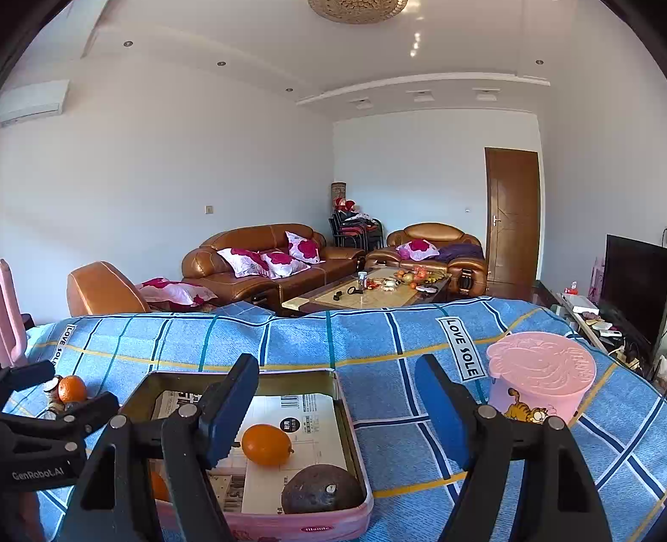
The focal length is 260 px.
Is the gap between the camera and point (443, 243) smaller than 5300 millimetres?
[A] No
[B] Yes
B
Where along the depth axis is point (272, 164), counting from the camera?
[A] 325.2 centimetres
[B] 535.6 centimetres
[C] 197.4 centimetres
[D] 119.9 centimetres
A
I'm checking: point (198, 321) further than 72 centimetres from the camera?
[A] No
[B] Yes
A
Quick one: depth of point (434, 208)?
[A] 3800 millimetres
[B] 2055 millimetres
A
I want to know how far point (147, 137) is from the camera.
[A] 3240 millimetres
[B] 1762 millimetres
B
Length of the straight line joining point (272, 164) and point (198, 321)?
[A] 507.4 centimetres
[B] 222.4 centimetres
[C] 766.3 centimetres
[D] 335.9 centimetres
D
